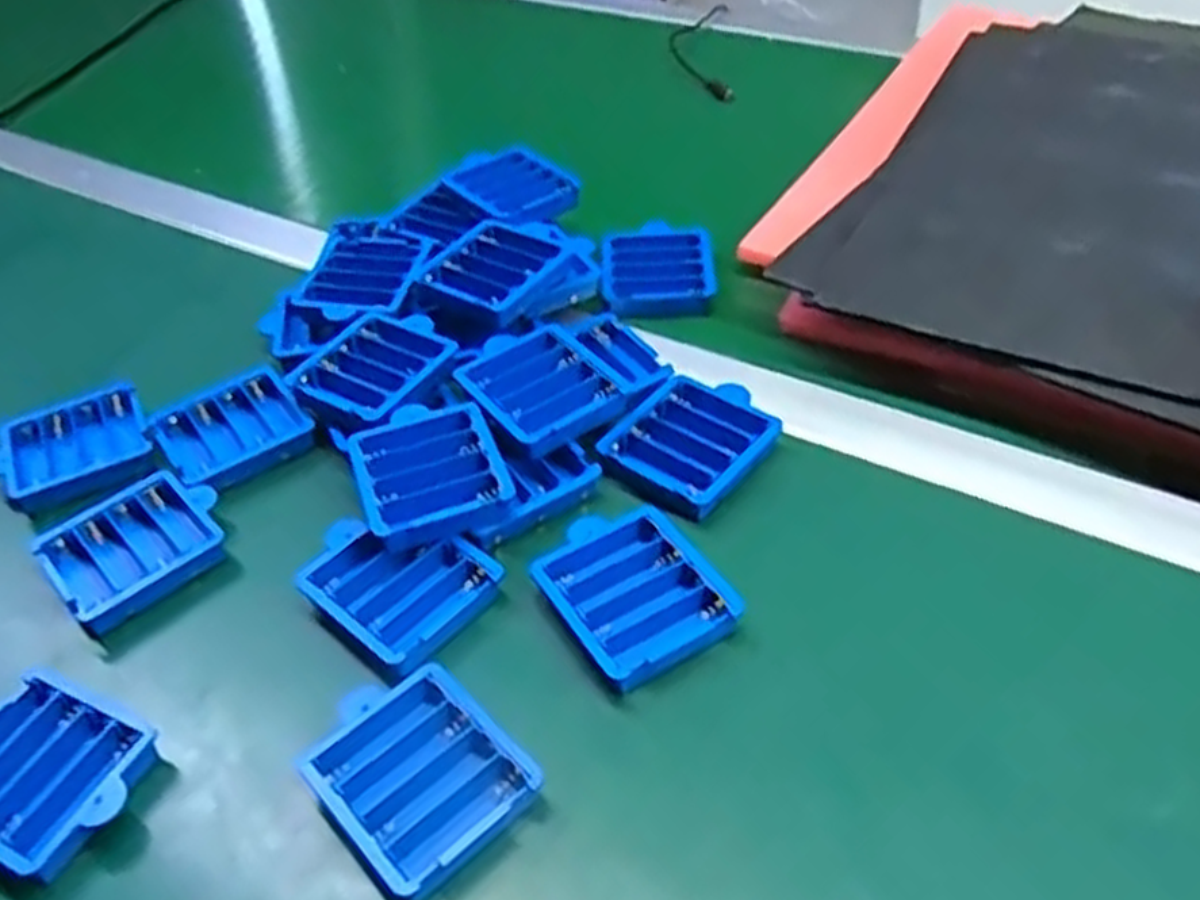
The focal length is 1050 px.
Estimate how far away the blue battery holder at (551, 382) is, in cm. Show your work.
Edge pixels: (490, 426), (597, 358)
True span ~ 6.4 cm
Span in pixels = sqrt((597 - 490)**2 + (426 - 358)**2) = 127 px
Distance from the camera = focal length * true span / span in pixels = 1050 * 6.4 / 127 = 52.9 cm
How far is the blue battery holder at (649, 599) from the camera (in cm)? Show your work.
Edge pixels: (592, 530), (686, 658)
True span ~ 6.7 cm
Span in pixels = sqrt((686 - 592)**2 + (658 - 530)**2) = 159 px
Distance from the camera = focal length * true span / span in pixels = 1050 * 6.7 / 159 = 44.2 cm
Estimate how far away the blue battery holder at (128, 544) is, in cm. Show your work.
Edge pixels: (59, 597), (215, 498)
True span ~ 8.6 cm
Span in pixels = sqrt((215 - 59)**2 + (597 - 498)**2) = 185 px
Distance from the camera = focal length * true span / span in pixels = 1050 * 8.6 / 185 = 48.8 cm
